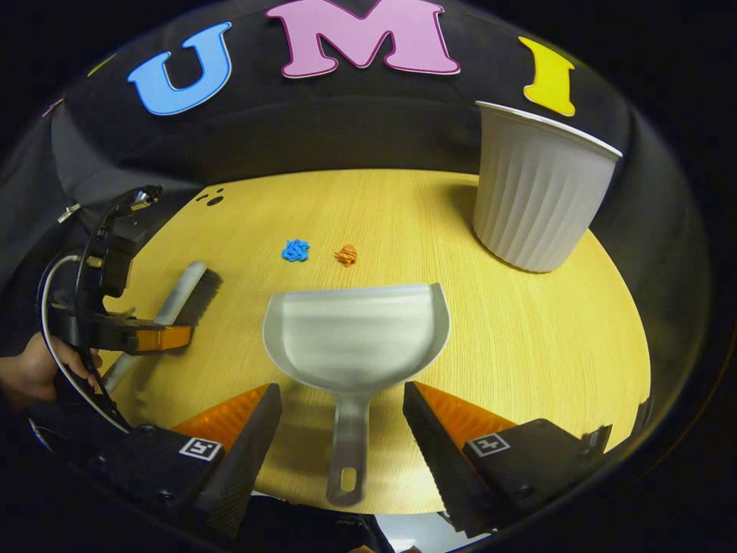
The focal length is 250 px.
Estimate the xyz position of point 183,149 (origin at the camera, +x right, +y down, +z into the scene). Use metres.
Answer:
(-0.474, -0.395, 0.425)

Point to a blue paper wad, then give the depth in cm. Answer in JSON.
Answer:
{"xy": [295, 250], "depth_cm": 34.7}

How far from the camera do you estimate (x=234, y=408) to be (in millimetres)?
96

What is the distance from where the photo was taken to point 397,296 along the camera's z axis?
0.288 meters

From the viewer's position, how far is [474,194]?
0.496 m

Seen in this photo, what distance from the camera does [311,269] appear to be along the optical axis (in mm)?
338

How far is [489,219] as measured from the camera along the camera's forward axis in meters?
0.324

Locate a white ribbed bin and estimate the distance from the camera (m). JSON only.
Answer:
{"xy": [537, 192], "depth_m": 0.229}

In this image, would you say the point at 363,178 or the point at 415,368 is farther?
the point at 363,178

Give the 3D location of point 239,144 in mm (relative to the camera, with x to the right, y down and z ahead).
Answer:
(-303, -375, 462)

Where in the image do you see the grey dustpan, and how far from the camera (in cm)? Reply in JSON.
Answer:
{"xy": [357, 334], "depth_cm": 26.0}

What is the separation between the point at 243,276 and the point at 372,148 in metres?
0.434

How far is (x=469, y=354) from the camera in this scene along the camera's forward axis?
244mm

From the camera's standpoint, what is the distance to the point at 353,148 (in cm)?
50.7

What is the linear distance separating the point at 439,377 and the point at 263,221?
415 millimetres

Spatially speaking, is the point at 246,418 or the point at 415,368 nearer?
the point at 246,418

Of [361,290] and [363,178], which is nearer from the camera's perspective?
[361,290]

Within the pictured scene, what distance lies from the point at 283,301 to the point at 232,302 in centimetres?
8.2

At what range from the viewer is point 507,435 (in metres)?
0.067

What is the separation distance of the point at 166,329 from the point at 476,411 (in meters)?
0.300
